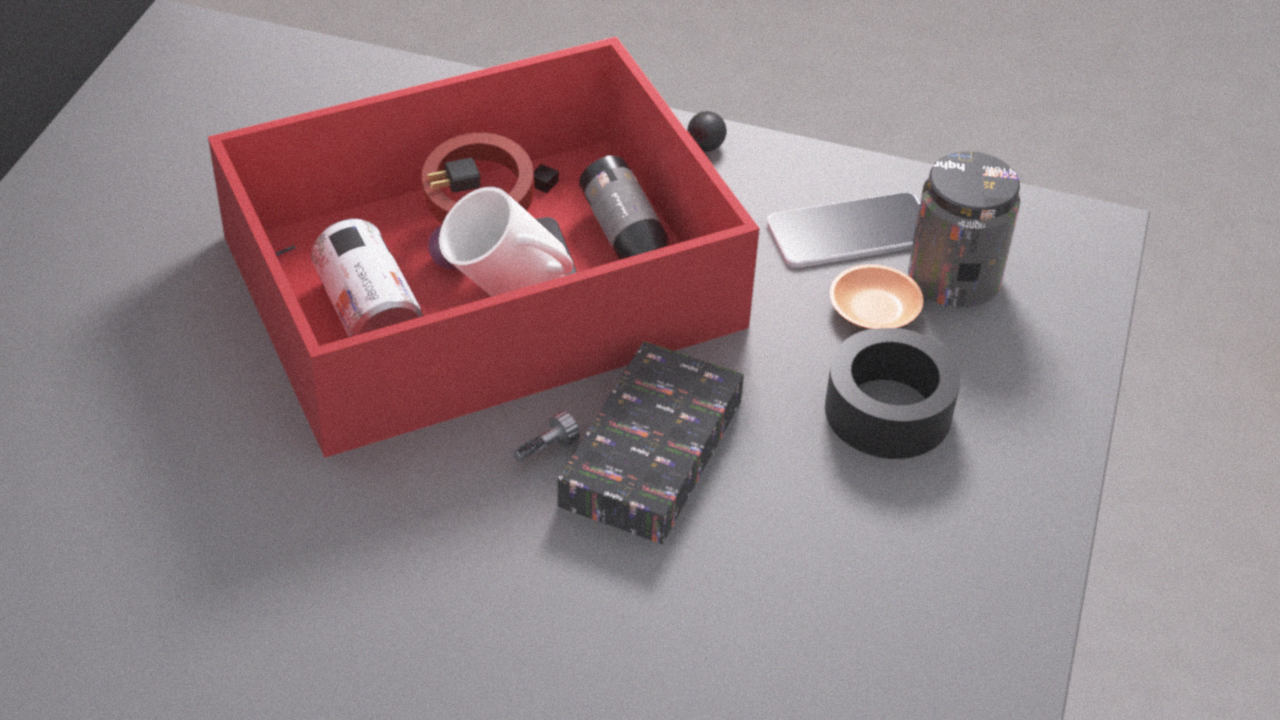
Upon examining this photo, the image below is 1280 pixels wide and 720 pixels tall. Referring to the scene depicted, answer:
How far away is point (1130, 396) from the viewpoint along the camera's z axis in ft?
9.766

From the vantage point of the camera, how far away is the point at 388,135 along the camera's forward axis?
174.9cm

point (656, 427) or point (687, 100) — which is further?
point (687, 100)

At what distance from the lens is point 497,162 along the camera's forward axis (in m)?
1.756

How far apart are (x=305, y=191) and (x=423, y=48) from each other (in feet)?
6.106

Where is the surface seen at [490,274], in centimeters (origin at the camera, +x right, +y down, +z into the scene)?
(-12.9, -7.4, 162.4)

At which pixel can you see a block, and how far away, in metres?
[545, 178], 1.809 metres

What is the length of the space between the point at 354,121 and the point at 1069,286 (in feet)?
2.230

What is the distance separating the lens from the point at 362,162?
5.767ft

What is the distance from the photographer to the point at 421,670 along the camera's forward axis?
1425 mm

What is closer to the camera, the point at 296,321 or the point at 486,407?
the point at 296,321

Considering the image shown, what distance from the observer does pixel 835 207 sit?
180.6 centimetres

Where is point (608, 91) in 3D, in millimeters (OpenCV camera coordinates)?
(-31, -262, 1830)

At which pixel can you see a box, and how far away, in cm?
(650,442), 154.7 cm

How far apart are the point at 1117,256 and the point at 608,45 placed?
1.719 ft

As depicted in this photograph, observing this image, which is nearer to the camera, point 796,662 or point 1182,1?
point 796,662

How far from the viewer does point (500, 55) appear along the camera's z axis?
355.2 centimetres

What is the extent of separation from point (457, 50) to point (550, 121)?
1789 mm

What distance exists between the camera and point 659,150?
69.04 inches
